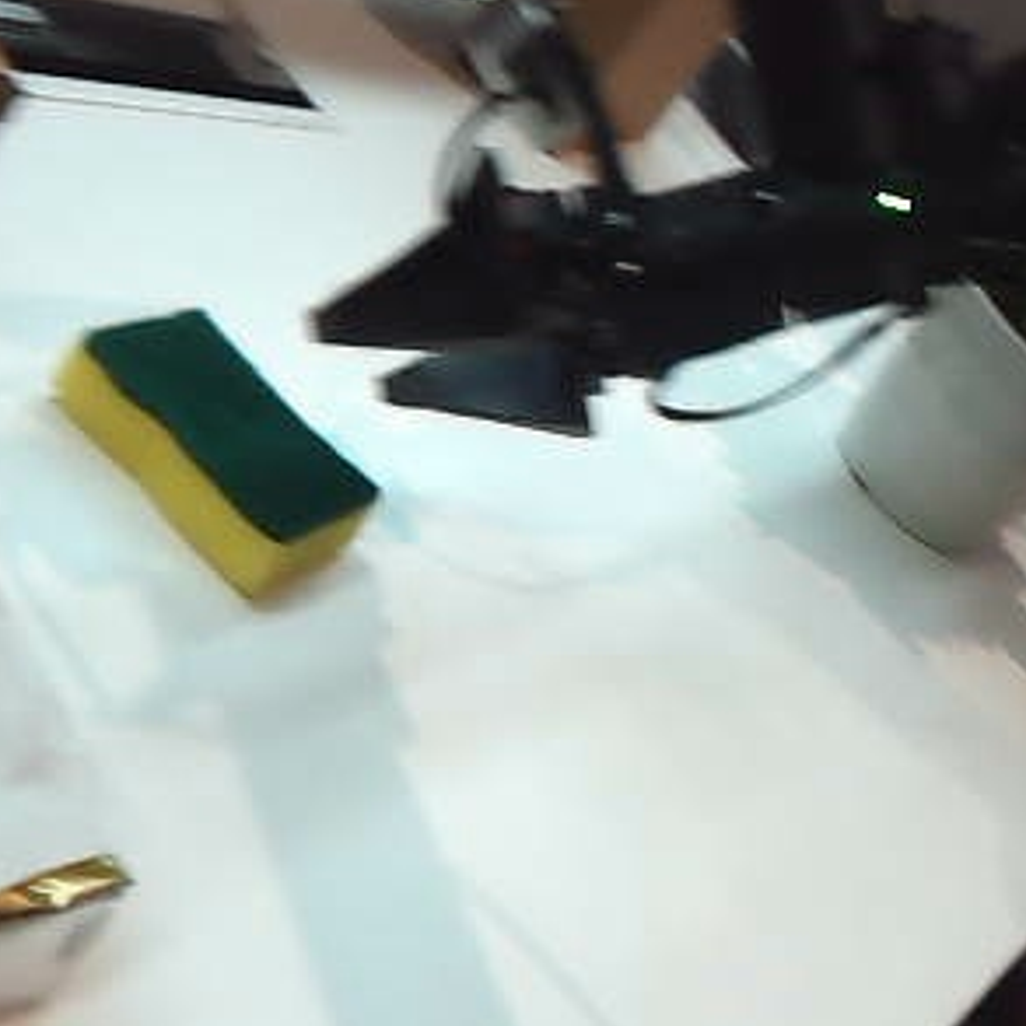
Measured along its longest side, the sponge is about 11.0 cm.
